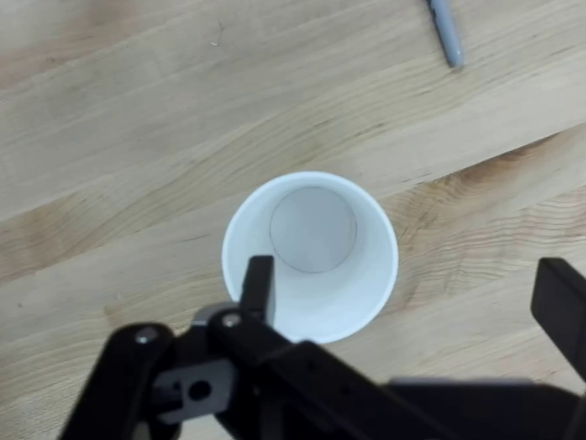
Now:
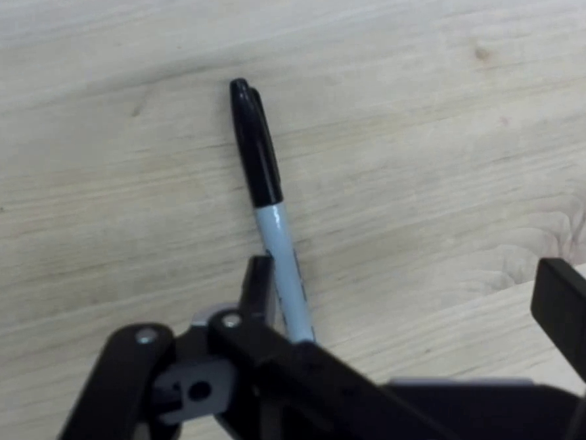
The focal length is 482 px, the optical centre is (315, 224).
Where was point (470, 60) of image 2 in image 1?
out of view
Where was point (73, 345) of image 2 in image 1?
[308, 45]
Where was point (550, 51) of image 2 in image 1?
out of view
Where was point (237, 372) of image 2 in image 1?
on the gripper
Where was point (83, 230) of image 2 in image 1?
out of view
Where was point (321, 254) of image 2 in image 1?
out of view
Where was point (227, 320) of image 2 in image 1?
on the gripper
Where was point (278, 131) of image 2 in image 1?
out of view
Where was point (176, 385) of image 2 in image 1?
on the gripper
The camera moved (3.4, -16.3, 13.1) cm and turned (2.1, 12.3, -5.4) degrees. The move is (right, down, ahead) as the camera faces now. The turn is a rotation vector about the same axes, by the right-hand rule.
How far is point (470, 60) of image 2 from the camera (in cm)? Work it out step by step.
Same point in image 1: out of view, so can't triangulate
Depth by eye ≈ 21.5 cm
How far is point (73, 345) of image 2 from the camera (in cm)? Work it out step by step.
Same point in image 1: (308, 45)
Lens distortion: small
Corrected for the turn = (308, 45) rotated by (-2.1, -12.3, 5.4) degrees = (220, 56)
Disparity in y = 56 - 345 = -289 px
Pixels from centre = 56 - 224 = -168 px
Depth = (focal length * move down - pixels from centre * move ahead) / disparity = (482 * (-16.3) - (-168) * 13.1) / (-289) = (-7856.6 - (-2200.8)) / (-289) = -5655.8 / (-289) = 19.6 cm
